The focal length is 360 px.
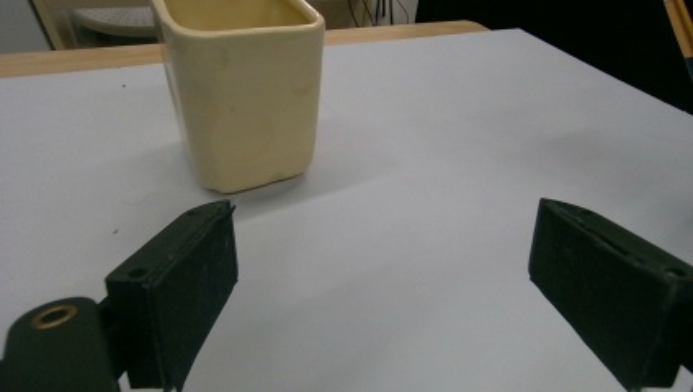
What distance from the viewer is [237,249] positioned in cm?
21.1

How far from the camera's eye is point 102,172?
0.240 m

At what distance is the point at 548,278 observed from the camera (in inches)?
3.42

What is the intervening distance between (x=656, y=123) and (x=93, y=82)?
59.4 centimetres

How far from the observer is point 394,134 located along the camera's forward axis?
32.0 centimetres

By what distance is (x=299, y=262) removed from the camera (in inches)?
8.31

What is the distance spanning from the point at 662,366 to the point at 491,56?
0.504 meters

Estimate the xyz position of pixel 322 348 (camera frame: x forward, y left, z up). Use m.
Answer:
(0.177, 0.012, -0.076)

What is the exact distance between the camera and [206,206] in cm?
9.3

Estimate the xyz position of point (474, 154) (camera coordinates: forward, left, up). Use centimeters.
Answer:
(31.4, -11.3, 3.7)

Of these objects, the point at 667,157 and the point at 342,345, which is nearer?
the point at 342,345

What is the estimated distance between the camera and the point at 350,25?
163.0 centimetres

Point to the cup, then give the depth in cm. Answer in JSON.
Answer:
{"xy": [245, 90], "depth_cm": 18.7}

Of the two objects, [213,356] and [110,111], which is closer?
[213,356]

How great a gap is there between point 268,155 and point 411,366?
0.147 m

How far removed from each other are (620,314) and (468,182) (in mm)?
225

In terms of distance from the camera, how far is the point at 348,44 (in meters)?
0.452

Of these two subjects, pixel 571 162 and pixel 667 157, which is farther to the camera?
pixel 667 157
